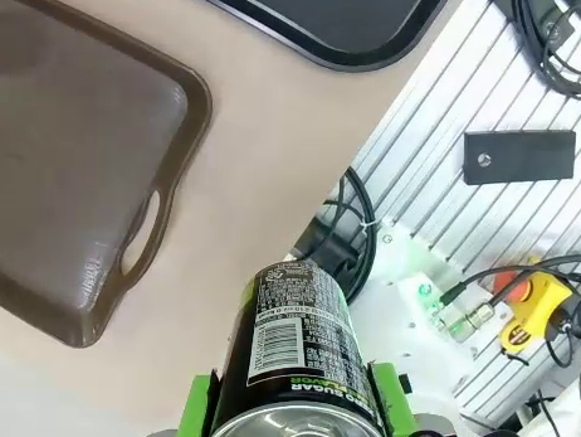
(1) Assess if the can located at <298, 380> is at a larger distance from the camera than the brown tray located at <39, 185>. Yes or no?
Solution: no
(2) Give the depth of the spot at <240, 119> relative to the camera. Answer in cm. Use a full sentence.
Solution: Looking through the camera, the spot at <240, 119> is about 34.1 cm away.
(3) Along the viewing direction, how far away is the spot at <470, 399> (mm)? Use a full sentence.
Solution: The z-distance from the camera to the spot at <470, 399> is 650 mm.
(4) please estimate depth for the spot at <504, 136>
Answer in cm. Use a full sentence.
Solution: The z-distance from the camera to the spot at <504, 136> is 48.4 cm.
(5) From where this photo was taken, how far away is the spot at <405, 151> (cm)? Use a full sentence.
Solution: The range from the camera to the spot at <405, 151> is 50.4 cm.
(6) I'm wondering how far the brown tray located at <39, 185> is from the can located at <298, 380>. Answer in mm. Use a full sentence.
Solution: The distance from the can located at <298, 380> to the brown tray located at <39, 185> is 341 mm.
